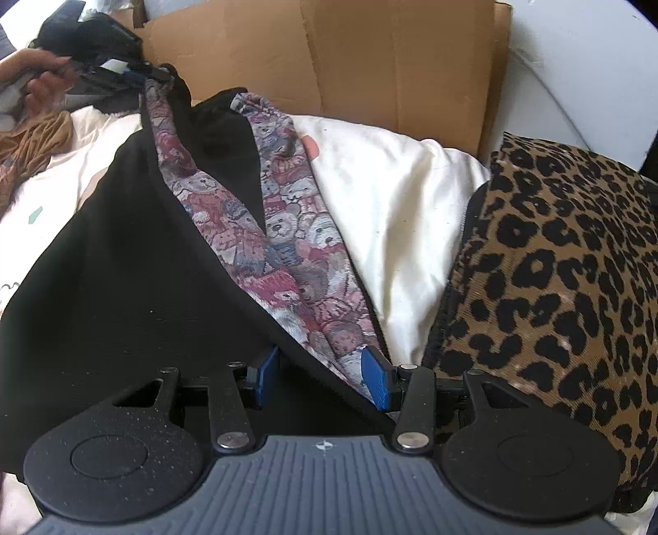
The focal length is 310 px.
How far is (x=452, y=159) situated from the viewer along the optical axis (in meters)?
0.28

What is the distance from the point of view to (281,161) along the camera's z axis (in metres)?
0.30

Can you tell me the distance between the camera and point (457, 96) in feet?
0.87

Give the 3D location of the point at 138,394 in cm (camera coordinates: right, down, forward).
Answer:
(-5.3, 3.2, 7.0)

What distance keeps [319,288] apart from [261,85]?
1.291 ft

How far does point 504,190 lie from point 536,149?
0.08 m

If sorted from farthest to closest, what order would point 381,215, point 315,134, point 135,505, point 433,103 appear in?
point 315,134
point 433,103
point 381,215
point 135,505

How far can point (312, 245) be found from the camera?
0.24 m

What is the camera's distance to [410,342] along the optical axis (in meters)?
0.19

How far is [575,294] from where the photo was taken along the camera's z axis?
12.4cm

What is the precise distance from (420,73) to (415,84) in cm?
1.8

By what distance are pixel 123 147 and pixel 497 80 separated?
45.4 centimetres

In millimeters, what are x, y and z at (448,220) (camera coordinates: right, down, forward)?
(103, -50, 241)

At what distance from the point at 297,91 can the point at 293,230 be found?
27.5cm

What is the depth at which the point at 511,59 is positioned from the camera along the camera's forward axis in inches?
8.17

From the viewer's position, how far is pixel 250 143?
0.33 meters

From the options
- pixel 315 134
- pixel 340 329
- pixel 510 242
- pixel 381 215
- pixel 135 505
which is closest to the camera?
pixel 135 505

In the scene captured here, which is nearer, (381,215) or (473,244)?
(473,244)

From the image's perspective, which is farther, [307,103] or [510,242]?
[307,103]

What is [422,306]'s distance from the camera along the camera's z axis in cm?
20.0

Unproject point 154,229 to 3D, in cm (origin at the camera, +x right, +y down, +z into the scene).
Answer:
(-15.7, -4.6, 24.5)
